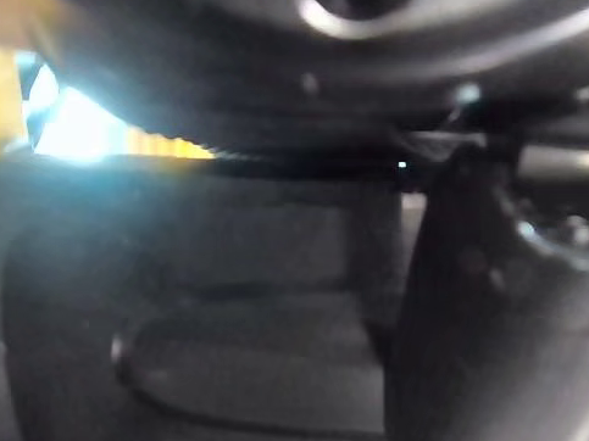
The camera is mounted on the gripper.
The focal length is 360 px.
Query: distance camera the spot at (71, 268)
Result: 0.099 meters.
Query: need distance the spot at (146, 334) to the spot at (354, 229)
Result: 0.059 meters.
Query: What depth would a depth sensor at the camera report for the spot at (216, 79)?
Result: 0.046 meters.
